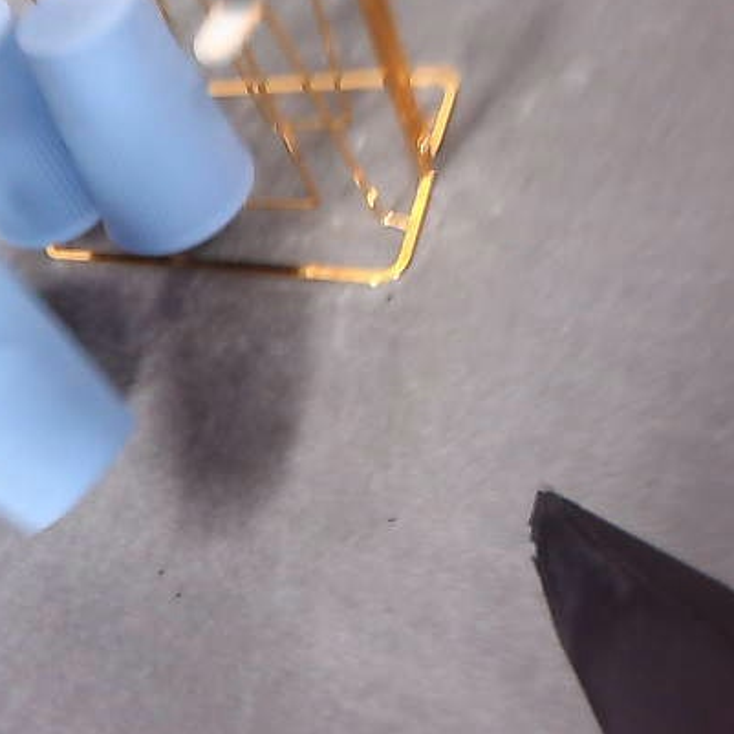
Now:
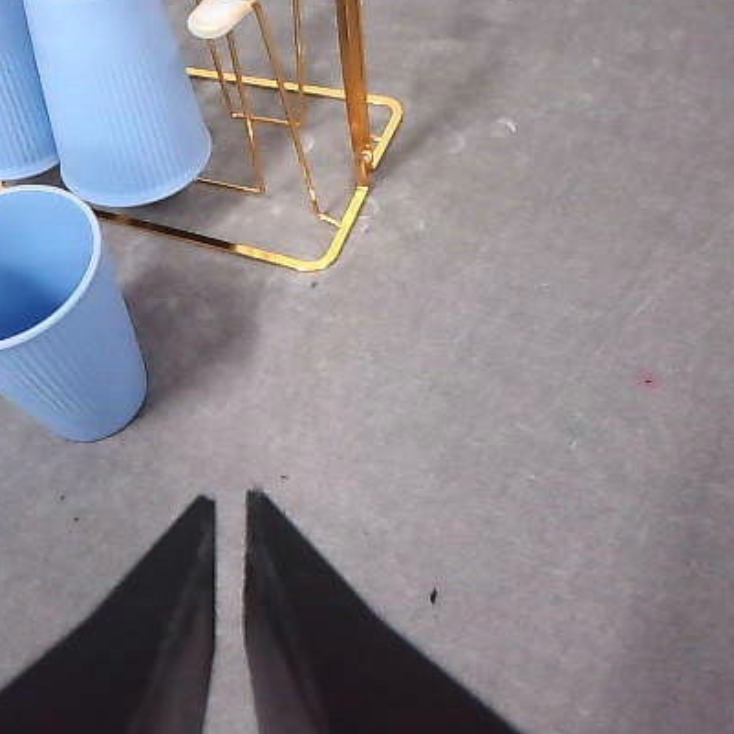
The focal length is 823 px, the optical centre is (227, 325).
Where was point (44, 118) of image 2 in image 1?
[77, 175]
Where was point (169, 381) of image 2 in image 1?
[252, 429]
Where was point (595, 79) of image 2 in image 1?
[670, 4]
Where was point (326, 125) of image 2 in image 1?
[376, 116]
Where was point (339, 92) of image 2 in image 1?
[378, 84]
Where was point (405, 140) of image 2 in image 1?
[465, 115]
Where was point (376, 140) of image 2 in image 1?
[430, 125]
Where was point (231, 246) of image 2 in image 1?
[294, 270]
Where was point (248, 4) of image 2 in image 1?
[255, 16]
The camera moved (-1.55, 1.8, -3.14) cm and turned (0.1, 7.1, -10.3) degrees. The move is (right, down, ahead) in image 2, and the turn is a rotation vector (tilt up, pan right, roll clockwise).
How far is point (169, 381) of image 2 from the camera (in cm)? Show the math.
Same point in image 1: (252, 429)
Lens distortion: small
Corrected for the turn = (252, 429) rotated by (-0.1, -7.1, 10.3) degrees = (131, 425)
Disparity in y = 425 - 381 = 44 px
Pixels from centre = 425 - 325 = 100 px
Depth = (focal length * move down - pixels from centre * move ahead) / disparity = (823 * 1.8 - 100 * (-3.14)) / 44 = (1481.4 - (-314)) / 44 = 1795.4 / 44 = 40.8 cm
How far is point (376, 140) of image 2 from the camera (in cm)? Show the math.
Same point in image 1: (430, 125)
Lens distortion: small
Corrected for the turn = (430, 125) rotated by (-0.1, -7.1, 10.3) degrees = (356, 161)
Disparity in y = 161 - 140 = 21 px
Pixels from centre = 161 - 325 = -164 px
Depth = (focal length * move down - pixels from centre * move ahead) / disparity = (823 * 1.8 - (-164) * (-3.14)) / 21 = (1481.4 - 514.96) / 21 = 966.44 / 21 = 46.0 cm
